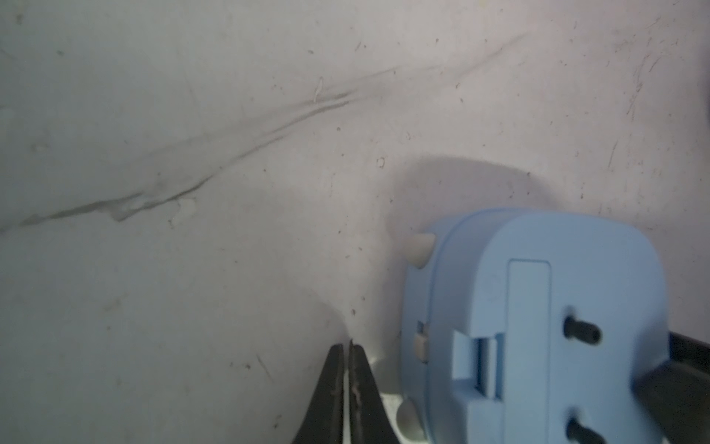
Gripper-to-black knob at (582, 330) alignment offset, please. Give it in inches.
Right by 2.8 in, up by 1.0 in
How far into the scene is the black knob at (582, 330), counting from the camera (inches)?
3.0 in
